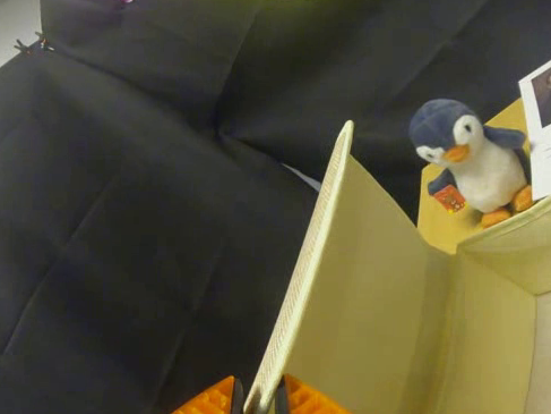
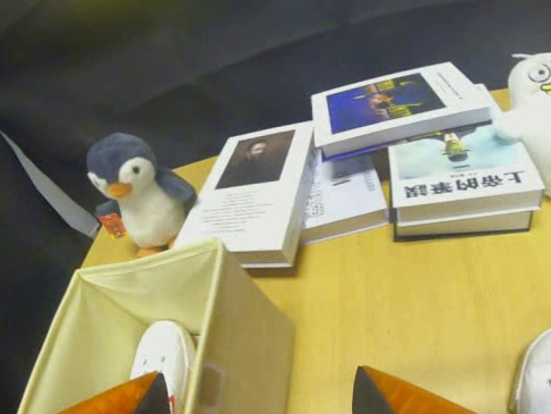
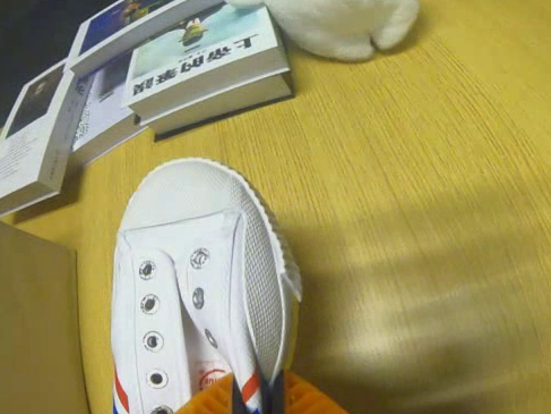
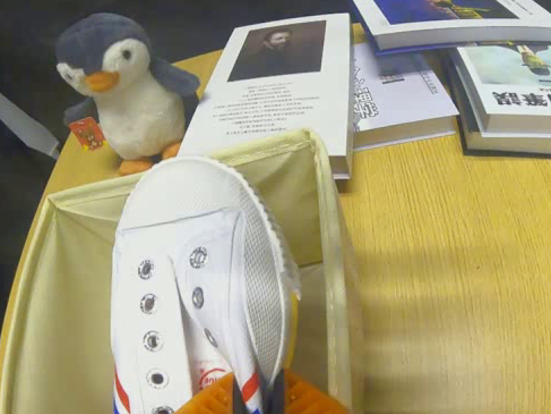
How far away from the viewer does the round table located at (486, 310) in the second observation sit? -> about 32cm
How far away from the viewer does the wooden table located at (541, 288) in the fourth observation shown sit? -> about 25cm
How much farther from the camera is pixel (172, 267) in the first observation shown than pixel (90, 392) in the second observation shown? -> 54cm
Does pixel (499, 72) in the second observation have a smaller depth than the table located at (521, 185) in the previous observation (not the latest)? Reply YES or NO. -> NO
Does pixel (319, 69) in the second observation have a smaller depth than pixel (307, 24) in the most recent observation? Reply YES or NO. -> NO
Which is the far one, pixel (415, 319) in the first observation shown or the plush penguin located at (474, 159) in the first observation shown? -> the plush penguin located at (474, 159) in the first observation shown
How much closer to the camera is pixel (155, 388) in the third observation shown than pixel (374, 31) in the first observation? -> 57cm
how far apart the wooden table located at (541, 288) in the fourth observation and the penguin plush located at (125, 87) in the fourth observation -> about 46cm
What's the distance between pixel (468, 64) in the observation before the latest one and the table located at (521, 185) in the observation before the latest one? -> about 15cm
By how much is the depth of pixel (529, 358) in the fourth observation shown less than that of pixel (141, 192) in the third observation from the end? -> 30cm
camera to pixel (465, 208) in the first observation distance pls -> about 66cm
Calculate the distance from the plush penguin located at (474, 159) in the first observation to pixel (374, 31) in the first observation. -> about 43cm
